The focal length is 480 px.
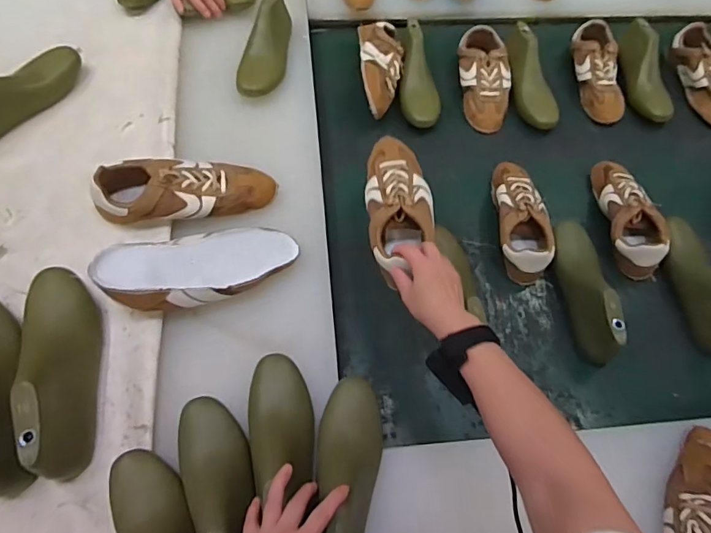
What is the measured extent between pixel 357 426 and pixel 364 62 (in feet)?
2.100

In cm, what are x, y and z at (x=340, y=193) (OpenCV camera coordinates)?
(-2.6, -12.7, 84.1)

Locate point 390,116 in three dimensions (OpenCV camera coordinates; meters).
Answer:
(0.066, -0.287, 0.924)

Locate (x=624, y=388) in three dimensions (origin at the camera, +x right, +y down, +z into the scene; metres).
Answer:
(0.399, 0.181, 0.716)

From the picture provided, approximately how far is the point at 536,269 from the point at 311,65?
56.2 centimetres

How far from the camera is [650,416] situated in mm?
683

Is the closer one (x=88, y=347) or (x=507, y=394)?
(x=507, y=394)

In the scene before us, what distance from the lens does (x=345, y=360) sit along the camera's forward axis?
2.317 ft

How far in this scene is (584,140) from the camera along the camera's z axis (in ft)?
2.995

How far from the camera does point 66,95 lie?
84.9cm

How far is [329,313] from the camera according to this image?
0.692 metres

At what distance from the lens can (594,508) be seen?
376 mm

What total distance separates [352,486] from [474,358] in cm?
20.0

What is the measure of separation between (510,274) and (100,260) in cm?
59.8

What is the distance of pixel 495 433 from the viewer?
1.498 feet

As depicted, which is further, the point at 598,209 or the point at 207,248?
the point at 598,209

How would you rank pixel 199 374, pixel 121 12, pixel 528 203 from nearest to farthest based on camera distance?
pixel 199 374, pixel 528 203, pixel 121 12

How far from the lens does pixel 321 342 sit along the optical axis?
26.14 inches

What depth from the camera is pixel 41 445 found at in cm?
52.0

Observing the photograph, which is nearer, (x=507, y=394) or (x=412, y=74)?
(x=507, y=394)

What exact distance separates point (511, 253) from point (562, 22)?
2.100ft

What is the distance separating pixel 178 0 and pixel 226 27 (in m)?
0.095

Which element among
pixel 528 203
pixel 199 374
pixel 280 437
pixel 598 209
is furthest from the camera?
pixel 598 209
